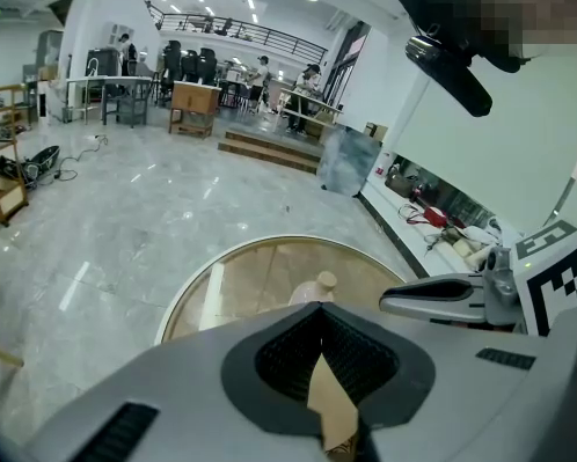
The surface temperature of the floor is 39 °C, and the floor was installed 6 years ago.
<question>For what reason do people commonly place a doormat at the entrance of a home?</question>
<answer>People commonly place a doormat at the entrance so that dirt and moisture can be wiped from shoes before entering.</answer>
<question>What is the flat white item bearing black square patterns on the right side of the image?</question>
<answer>A printed fiducial marker</answer>
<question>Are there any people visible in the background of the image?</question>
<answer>Yes, people are visible in the background.</answer>
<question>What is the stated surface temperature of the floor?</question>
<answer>The stated surface temperature of the floor is 39 °C.</answer>
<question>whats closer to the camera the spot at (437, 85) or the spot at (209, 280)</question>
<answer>the spot at (209, 280)</answer>
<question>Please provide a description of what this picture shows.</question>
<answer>The picture shows a wide-angle view from a gripper above a round table in a bright, spacious room with a shiny tiled floor, with several people and furniture on a raised area in the background.</answer>
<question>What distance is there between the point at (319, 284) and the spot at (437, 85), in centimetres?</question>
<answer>234 cm</answer>
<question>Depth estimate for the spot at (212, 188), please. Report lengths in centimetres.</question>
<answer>137 cm</answer>
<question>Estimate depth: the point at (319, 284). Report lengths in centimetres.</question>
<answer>26 cm</answer>
